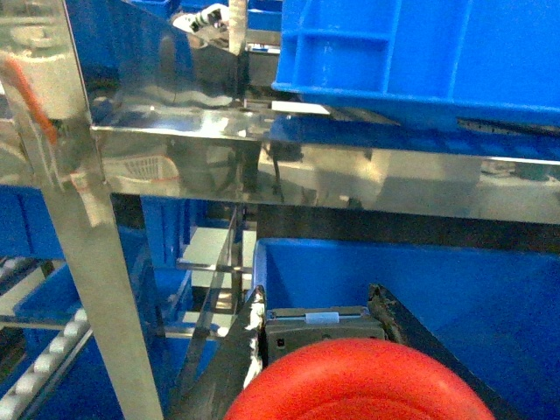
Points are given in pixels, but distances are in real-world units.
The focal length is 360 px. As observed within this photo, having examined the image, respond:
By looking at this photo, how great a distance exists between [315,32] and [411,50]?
1.57 inches

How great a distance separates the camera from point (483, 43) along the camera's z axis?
14.3 cm

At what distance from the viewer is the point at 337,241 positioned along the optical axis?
0.529 metres

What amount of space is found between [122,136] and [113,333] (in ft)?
0.483

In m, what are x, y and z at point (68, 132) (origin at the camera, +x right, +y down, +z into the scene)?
(-0.103, -0.040, 0.166)

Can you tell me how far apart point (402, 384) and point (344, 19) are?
5.33 inches

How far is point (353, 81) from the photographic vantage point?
0.153 meters

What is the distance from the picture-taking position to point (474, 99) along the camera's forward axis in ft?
0.503

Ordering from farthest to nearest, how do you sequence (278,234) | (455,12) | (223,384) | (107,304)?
(278,234)
(107,304)
(455,12)
(223,384)

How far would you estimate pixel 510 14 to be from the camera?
151 mm

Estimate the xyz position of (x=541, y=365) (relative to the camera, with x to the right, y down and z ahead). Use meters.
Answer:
(0.390, 0.228, 0.548)

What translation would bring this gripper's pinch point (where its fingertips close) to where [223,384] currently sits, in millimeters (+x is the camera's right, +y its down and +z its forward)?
(-20, 7, -37)

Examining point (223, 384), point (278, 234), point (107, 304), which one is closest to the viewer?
point (223, 384)

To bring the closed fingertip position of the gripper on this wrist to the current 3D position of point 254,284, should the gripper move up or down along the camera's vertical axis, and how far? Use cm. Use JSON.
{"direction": "down", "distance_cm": 5.8}

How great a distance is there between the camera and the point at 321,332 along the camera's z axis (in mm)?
83

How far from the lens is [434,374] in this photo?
0.063 metres

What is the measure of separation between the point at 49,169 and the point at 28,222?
66.9cm

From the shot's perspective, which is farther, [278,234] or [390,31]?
[278,234]

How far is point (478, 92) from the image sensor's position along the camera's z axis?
0.152 m

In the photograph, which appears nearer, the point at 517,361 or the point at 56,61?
the point at 56,61

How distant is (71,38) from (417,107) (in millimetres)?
146

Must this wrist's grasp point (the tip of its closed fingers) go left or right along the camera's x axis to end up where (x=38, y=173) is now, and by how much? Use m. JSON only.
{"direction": "left", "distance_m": 0.134}

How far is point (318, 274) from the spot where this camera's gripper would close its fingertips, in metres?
0.442

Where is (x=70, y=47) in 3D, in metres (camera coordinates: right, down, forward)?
(-0.089, -0.070, 0.145)

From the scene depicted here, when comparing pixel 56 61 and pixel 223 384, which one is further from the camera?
pixel 56 61

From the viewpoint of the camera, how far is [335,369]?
0.062 m
